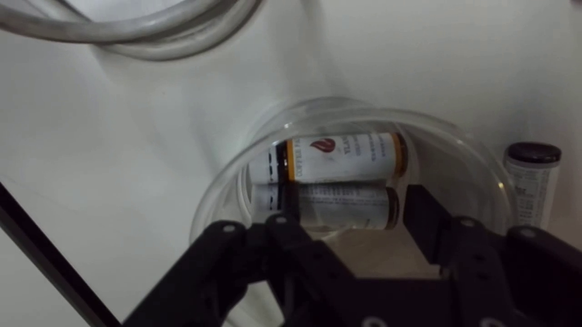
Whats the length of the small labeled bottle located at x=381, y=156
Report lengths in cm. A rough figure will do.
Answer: Approximately 8 centimeters
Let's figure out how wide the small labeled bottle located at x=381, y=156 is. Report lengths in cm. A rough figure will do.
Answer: Approximately 2 centimeters
